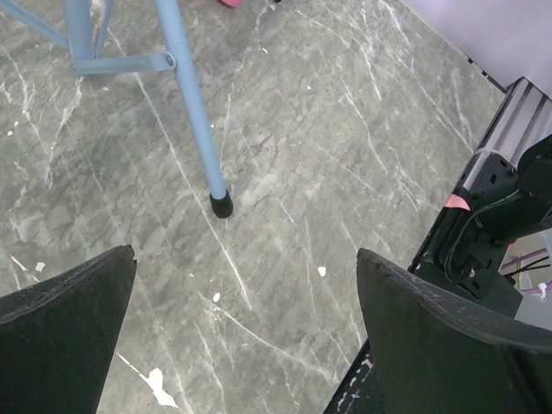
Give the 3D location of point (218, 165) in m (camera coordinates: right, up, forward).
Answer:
(-0.047, 0.033, 0.308)

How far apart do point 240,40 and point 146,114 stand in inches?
6.03

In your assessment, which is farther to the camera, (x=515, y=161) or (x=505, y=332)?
(x=515, y=161)

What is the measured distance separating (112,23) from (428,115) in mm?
394

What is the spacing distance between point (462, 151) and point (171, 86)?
0.372 meters

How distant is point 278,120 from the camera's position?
0.423 meters

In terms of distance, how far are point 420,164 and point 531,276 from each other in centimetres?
18.6

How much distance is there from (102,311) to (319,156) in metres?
0.334

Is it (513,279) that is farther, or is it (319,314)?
(513,279)

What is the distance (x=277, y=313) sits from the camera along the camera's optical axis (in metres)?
0.344

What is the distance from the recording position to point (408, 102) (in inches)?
19.91

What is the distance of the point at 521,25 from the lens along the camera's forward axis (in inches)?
22.41

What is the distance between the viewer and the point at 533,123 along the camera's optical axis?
22.84 inches

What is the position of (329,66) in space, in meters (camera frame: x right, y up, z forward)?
(0.066, 0.174, 0.480)

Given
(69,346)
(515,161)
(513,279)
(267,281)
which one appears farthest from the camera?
(515,161)

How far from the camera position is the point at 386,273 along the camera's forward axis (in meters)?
0.115

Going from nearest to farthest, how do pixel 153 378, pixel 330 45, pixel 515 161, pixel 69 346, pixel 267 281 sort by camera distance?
1. pixel 69 346
2. pixel 153 378
3. pixel 267 281
4. pixel 330 45
5. pixel 515 161

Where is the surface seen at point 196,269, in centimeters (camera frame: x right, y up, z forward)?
(-7.0, -5.5, 33.3)

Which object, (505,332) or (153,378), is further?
(153,378)

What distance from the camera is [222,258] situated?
0.345 m

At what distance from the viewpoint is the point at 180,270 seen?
1.076ft

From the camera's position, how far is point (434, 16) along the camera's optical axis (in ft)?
1.950

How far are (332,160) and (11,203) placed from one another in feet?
1.015
